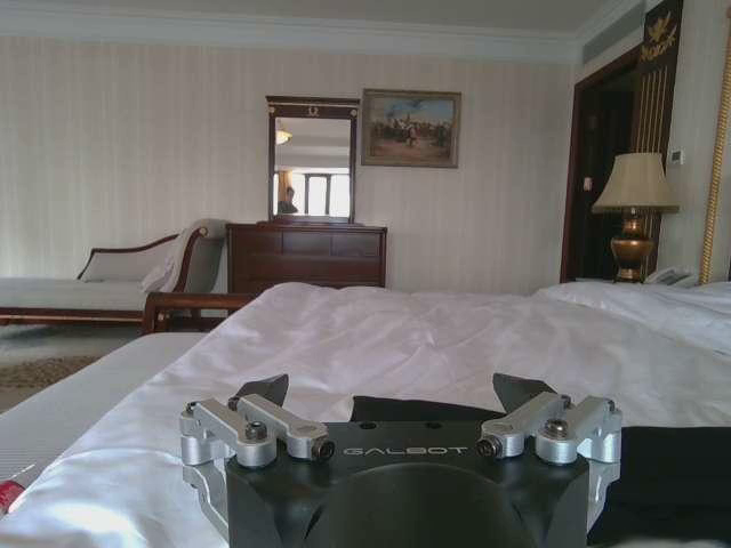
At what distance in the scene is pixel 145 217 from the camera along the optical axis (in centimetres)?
367.0

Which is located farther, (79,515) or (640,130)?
(640,130)

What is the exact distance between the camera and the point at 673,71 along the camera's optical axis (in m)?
2.590

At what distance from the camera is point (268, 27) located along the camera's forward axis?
11.693ft

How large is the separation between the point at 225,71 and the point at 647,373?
371.5 centimetres

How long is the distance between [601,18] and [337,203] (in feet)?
7.938

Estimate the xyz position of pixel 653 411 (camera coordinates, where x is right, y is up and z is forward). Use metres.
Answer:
(0.418, -0.193, 0.652)

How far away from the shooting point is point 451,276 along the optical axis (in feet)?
12.723

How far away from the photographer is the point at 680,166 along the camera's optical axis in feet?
8.290

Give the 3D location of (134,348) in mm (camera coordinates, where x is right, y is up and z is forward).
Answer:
(-785, -234, 1505)

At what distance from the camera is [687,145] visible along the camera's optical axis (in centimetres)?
248.1

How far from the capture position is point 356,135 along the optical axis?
12.034 ft

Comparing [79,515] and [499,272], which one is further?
[499,272]

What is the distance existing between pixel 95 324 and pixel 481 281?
298.9 cm

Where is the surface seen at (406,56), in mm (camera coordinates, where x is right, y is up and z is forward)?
(313, 1819, 3656)

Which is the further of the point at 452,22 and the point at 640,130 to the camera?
the point at 452,22

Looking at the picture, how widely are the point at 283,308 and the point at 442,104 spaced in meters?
2.981

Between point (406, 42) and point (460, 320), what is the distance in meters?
3.159

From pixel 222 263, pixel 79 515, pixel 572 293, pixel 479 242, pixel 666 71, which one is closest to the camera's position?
pixel 79 515

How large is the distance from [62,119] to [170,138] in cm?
85.2

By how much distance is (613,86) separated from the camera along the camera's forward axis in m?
3.480

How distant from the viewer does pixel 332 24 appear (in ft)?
11.748

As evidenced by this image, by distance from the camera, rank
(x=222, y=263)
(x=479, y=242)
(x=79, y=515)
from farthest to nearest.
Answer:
(x=479, y=242) > (x=222, y=263) > (x=79, y=515)
